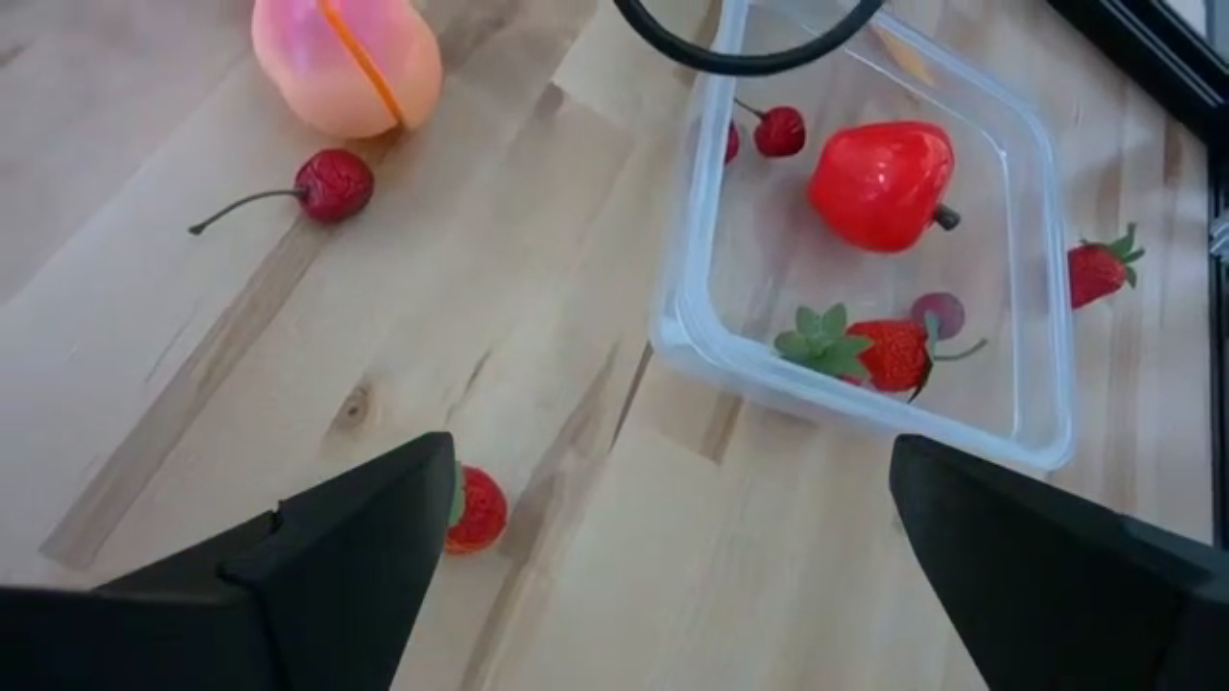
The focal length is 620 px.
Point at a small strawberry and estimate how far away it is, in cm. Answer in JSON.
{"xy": [1099, 262], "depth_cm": 34.3}
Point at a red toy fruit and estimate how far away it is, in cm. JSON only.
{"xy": [880, 175], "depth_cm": 26.0}
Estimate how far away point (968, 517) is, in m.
0.087
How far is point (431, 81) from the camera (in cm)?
20.6
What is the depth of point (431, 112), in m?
0.234
